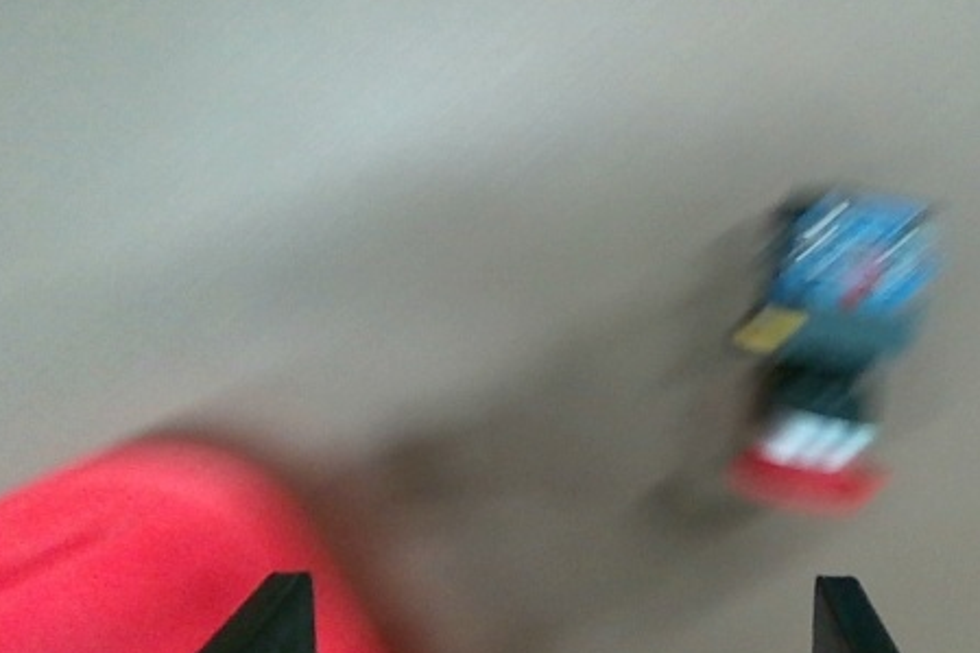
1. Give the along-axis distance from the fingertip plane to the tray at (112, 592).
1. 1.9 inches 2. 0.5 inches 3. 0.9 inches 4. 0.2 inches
1
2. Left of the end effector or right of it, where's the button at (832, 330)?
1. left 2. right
2
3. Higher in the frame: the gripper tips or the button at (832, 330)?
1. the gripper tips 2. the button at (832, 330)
2
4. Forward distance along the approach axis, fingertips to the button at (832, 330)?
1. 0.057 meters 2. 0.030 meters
1
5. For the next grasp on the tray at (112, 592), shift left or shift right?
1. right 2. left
2
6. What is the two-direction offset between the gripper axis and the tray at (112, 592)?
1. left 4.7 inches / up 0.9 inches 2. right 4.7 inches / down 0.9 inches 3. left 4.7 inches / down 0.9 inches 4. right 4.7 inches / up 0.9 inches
3
